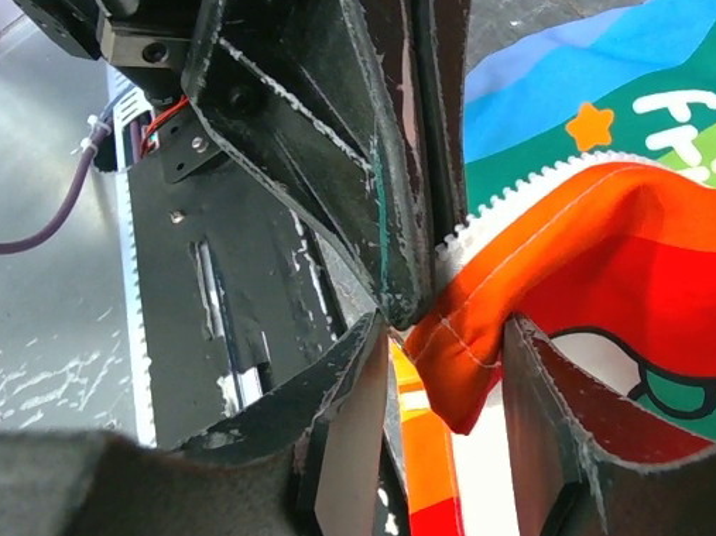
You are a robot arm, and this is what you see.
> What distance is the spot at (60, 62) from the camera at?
About 0.619 meters from the camera.
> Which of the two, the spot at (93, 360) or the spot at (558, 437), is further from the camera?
The spot at (93, 360), it's more distant.
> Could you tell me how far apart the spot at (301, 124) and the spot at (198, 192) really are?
About 0.280 meters, straight-line.
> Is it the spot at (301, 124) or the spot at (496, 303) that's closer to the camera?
I'd say the spot at (496, 303).
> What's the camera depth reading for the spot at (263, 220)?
Its depth is about 0.378 meters.
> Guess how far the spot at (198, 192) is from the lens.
Looks like 0.418 meters.
